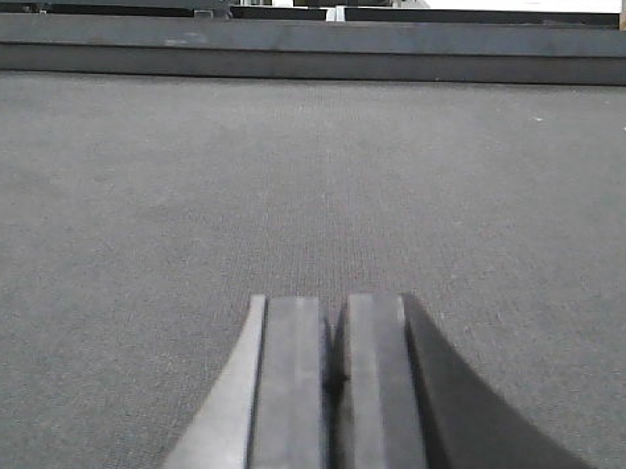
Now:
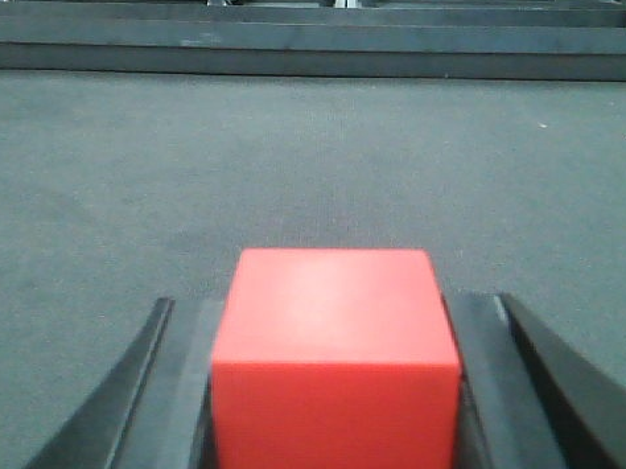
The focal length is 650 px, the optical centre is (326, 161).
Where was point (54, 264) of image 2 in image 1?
[16, 232]
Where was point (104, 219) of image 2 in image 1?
[75, 194]
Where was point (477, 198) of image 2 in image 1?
[473, 178]
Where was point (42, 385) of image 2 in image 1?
out of view
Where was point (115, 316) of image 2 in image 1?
[79, 278]
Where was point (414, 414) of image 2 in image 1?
moved
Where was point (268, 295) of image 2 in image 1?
moved
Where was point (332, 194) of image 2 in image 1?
[320, 174]
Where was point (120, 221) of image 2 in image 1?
[92, 195]
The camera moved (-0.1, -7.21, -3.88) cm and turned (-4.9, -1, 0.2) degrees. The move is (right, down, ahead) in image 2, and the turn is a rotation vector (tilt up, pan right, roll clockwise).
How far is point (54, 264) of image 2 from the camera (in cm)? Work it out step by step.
Match in image 1: (16, 232)
Lens distortion: small
Without the rotation = (16, 232) rotated by (4.9, 1, -0.2) degrees = (32, 177)
Parallax in y = 177 − 264 = -87 px
Pixels from centre = 177 − 161 = 16 px
Depth = (focal length × move down − pixels from centre × move ahead) ÷ parallax = (650 × (-7.21) − 16 × (-3.88)) ÷ (-87) = (-4686.5 − (-62.08)) ÷ (-87) = -4624.42 ÷ (-87) = 53.2 cm
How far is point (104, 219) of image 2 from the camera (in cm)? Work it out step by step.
Match in image 1: (75, 194)
Lens distortion: small
Without the rotation = (75, 194) rotated by (4.9, 1, -0.2) degrees = (88, 139)
Parallax in y = 139 − 219 = -80 px
Pixels from centre = 139 − 161 = -22 px
Depth = (focal length × move down − pixels from centre × move ahead) ÷ parallax = (650 × (-7.21) − (-22) × (-3.88)) ÷ (-80) = (-4686.5 − 85.36) ÷ (-80) = -4771.86 ÷ (-80) = 59.6 cm
